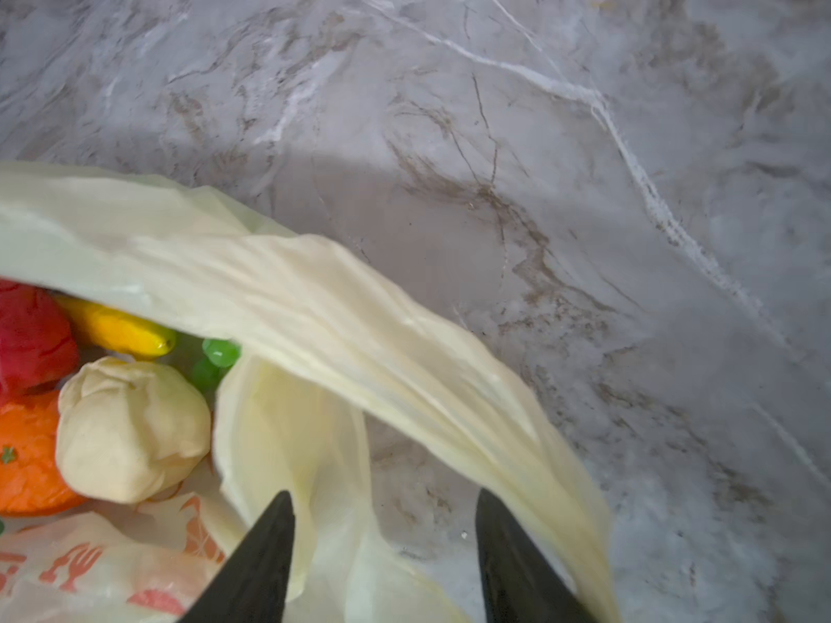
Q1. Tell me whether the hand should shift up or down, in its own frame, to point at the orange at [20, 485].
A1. down

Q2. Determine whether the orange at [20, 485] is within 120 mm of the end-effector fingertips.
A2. no

